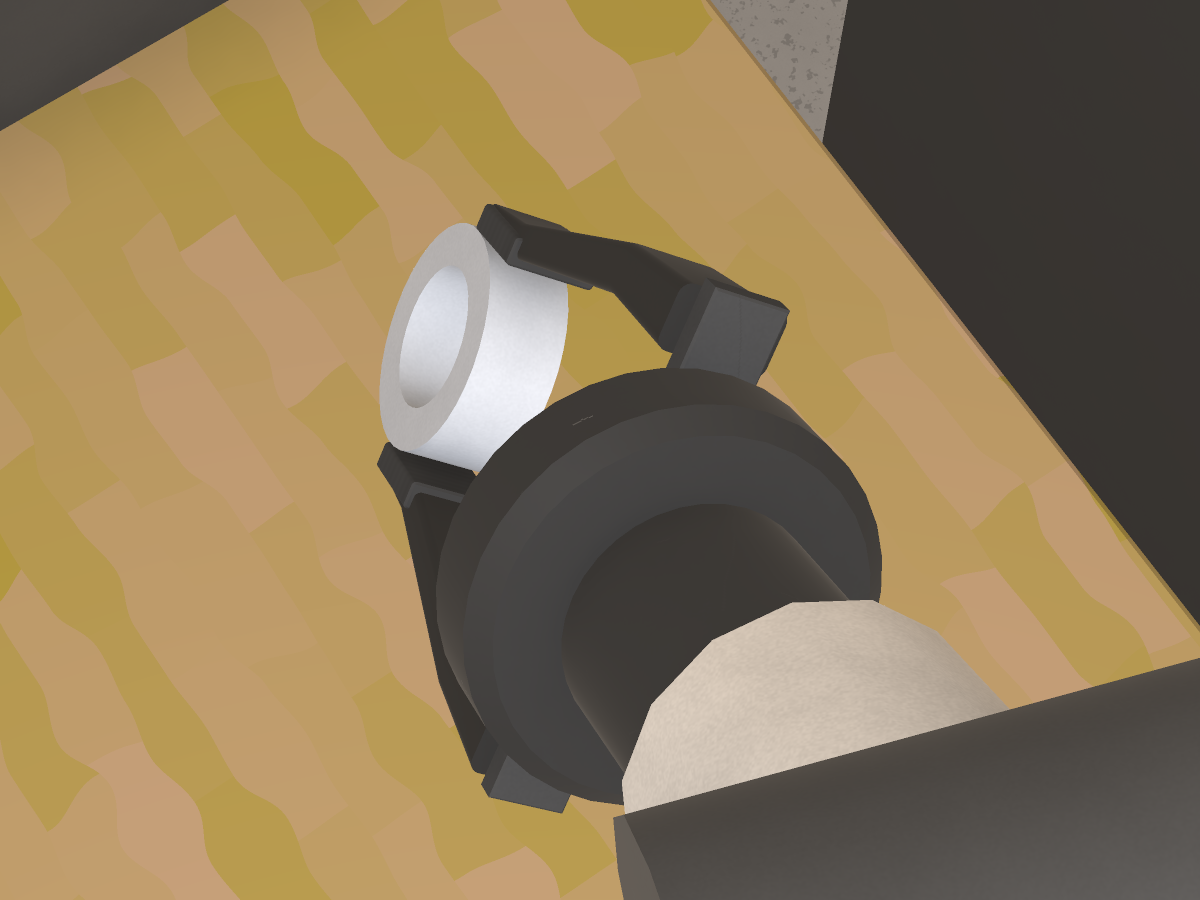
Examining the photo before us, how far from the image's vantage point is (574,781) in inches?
21.95

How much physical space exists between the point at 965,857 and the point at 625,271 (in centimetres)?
19.8

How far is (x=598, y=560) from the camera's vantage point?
0.536 m

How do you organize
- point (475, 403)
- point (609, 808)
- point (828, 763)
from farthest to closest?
point (609, 808), point (475, 403), point (828, 763)

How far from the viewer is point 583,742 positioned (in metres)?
0.555

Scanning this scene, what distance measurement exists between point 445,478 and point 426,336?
3.7 centimetres

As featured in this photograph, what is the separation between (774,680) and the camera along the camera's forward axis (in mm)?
473

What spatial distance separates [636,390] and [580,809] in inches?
13.85

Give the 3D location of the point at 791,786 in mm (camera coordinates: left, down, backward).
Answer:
(-27, 48, -432)

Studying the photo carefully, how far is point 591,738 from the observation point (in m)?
0.555

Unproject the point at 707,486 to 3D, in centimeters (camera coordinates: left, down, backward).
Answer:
(-1.9, 0.6, -54.1)

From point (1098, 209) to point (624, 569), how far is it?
0.732 meters

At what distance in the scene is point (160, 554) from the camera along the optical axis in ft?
2.964

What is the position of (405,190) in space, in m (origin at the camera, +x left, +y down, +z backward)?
(0.060, -0.080, -0.947)

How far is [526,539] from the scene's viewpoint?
534 millimetres

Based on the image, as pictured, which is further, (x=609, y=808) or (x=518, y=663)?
(x=609, y=808)

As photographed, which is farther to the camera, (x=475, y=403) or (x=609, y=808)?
(x=609, y=808)

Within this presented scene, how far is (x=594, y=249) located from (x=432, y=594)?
0.081 meters

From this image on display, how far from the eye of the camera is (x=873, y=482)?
91.5cm

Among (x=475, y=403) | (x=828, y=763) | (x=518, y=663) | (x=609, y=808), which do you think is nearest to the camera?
(x=828, y=763)

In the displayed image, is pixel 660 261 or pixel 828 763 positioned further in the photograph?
pixel 660 261

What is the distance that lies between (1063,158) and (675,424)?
2.364ft

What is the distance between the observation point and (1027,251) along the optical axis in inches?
51.70
